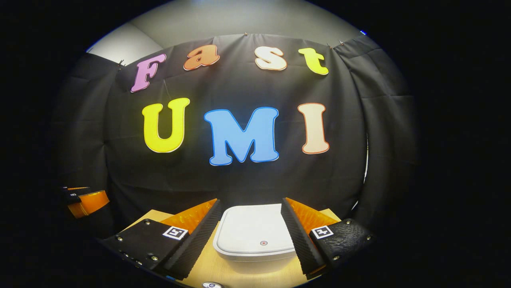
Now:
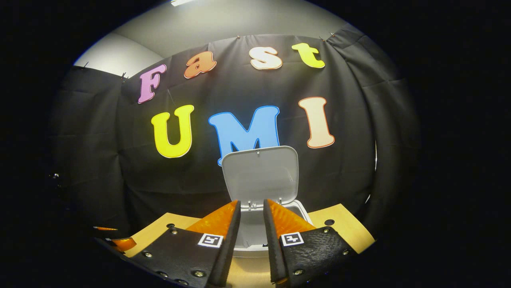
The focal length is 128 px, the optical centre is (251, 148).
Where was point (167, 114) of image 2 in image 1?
[159, 106]
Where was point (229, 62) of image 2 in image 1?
[233, 58]
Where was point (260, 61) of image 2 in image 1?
[264, 60]
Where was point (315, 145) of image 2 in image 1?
[309, 151]
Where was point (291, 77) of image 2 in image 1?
[294, 81]
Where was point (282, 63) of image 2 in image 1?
[286, 66]
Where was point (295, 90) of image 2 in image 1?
[296, 94]
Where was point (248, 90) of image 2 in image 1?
[248, 89]
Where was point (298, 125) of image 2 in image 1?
[294, 130]
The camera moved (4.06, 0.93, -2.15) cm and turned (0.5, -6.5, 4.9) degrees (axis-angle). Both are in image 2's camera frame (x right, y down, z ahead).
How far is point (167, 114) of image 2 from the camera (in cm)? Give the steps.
In image 1: (159, 106)
Lens distortion: too large to triangulate
Depth ≈ 59.6 cm
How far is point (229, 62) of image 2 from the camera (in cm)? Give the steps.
In image 1: (233, 58)
Lens distortion: too large to triangulate
Depth ≈ 57.0 cm
